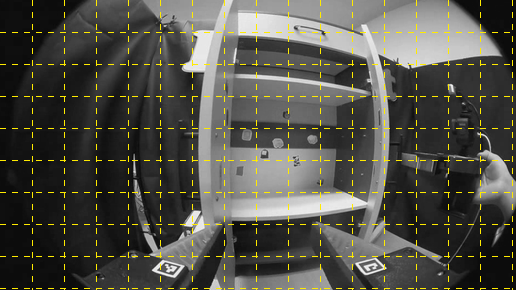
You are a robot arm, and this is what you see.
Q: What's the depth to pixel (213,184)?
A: 205 mm.
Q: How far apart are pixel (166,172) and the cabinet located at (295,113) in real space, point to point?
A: 670 mm.
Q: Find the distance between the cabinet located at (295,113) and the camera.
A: 717 mm.
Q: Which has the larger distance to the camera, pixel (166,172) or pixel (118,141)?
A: Pixel (166,172).
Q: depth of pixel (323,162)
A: 742 mm.
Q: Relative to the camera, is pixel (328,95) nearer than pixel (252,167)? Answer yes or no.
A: Yes.
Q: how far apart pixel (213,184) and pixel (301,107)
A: 616 mm.
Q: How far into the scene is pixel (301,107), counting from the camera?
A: 719 mm.
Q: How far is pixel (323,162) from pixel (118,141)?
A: 886 mm.
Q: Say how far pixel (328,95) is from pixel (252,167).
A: 440 mm.
